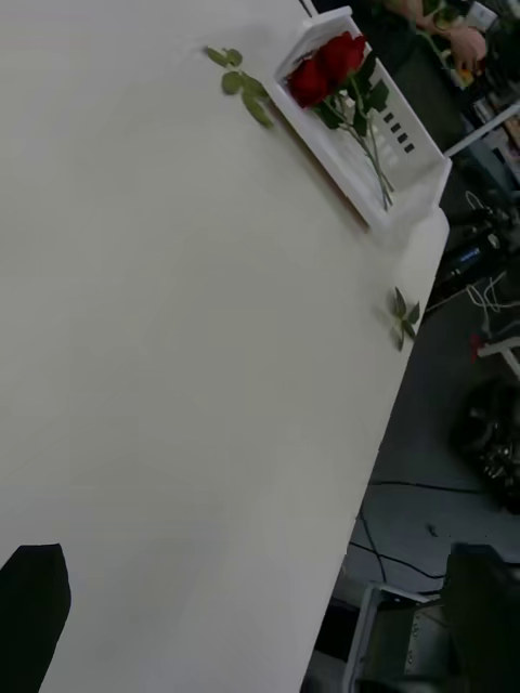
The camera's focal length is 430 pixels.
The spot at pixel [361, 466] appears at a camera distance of 0.569 m.
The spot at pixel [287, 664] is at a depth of 0.406 m.
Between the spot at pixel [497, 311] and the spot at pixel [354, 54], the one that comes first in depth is the spot at pixel [354, 54].
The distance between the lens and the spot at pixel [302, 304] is 0.602 m.
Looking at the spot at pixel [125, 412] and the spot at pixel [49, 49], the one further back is the spot at pixel [49, 49].
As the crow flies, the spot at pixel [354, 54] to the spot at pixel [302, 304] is 0.476 m.
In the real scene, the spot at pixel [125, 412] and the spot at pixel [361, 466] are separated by 0.333 m, point to point.
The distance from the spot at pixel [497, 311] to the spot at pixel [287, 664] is 3.342 m.
